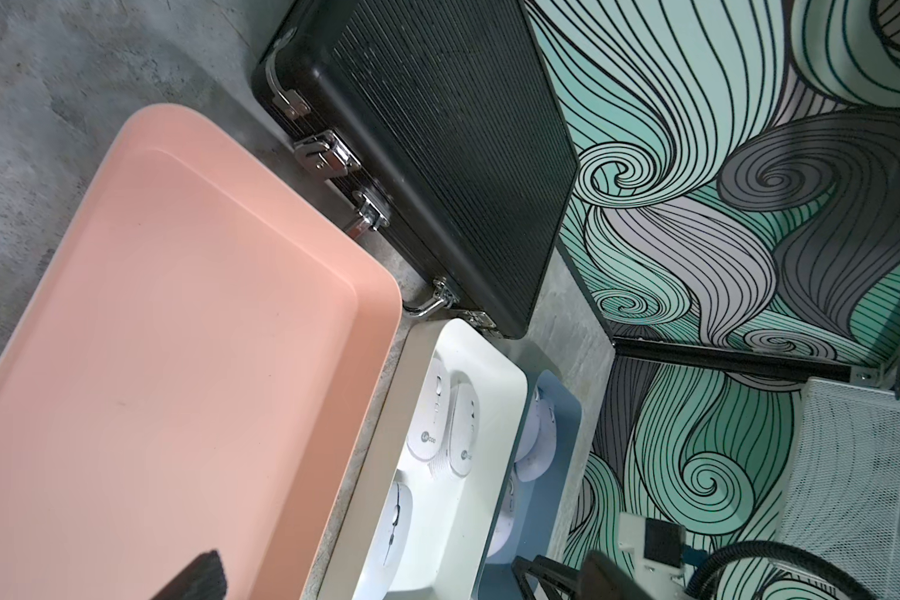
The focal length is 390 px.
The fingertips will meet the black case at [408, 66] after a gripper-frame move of 0.5cm to the right, 12.0cm up and 22.1cm forward.
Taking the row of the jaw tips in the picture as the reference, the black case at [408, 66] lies above it.
